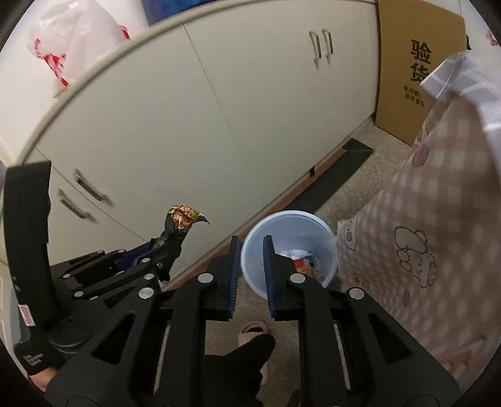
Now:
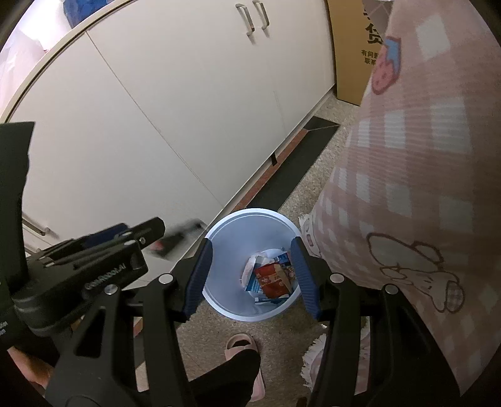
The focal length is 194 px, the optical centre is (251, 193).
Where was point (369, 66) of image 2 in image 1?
[408, 101]
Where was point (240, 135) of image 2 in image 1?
[292, 146]
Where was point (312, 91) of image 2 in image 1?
[354, 116]
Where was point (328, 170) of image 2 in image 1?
[358, 189]
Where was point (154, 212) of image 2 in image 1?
[208, 198]
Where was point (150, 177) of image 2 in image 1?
[214, 167]
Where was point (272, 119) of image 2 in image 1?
[319, 136]
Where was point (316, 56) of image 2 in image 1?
[363, 85]
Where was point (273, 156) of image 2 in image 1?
[312, 169]
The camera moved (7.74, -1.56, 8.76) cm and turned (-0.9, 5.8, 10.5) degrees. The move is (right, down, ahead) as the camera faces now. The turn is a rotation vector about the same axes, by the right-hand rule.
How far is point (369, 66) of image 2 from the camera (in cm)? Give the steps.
In image 1: (408, 101)
Lens distortion: too large to triangulate
Depth ≈ 63.0 cm
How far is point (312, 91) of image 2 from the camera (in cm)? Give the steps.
In image 1: (354, 116)
Lens distortion: too large to triangulate
Depth ≈ 75.8 cm
